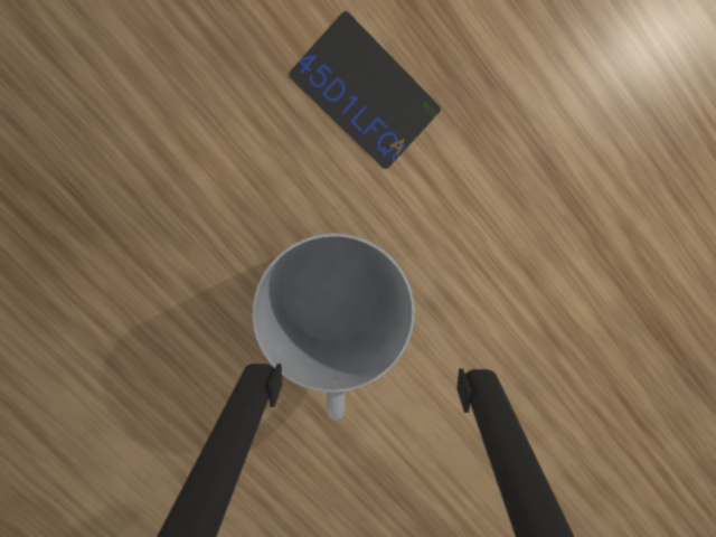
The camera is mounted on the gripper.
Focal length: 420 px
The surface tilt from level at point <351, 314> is 0°.
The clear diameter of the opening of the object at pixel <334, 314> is 8 cm.
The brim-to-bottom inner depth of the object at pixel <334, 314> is 7 cm.
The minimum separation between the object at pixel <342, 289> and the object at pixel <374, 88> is 5 cm.
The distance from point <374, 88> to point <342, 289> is 13 cm.
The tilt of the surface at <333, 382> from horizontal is 89°.
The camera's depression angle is 82°.
